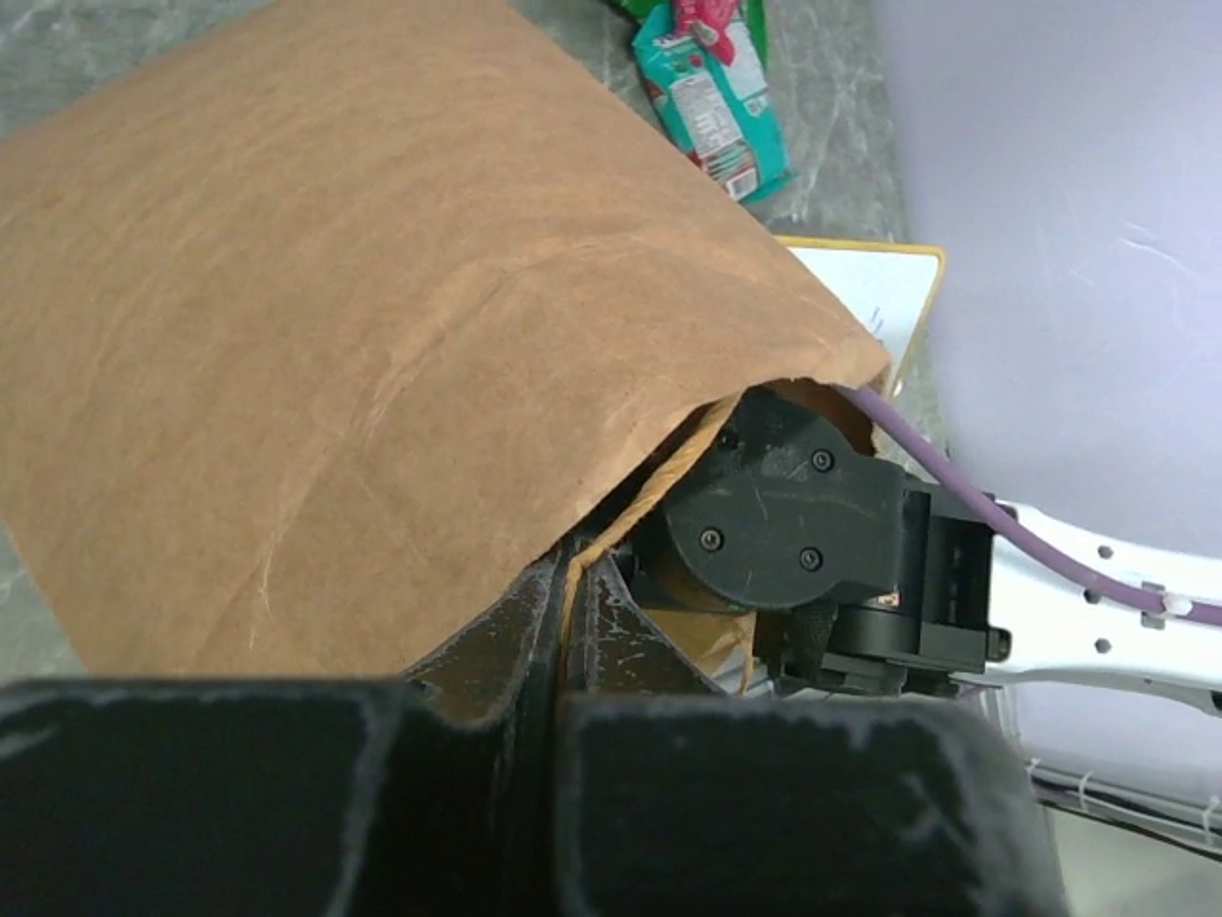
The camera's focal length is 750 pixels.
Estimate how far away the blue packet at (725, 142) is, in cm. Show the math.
Actual size ≈ 13.5 cm
Opposite edges: (689, 35), (745, 202)
Size in the image = √((745 - 689)² + (202 - 35)²) = 176 px
Distance = focal length × actual size / size in the image = 750 × 13.5 / 176 = 57.5 cm
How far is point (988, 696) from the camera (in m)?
0.845
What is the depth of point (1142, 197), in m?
0.688
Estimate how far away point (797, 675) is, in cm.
27.2
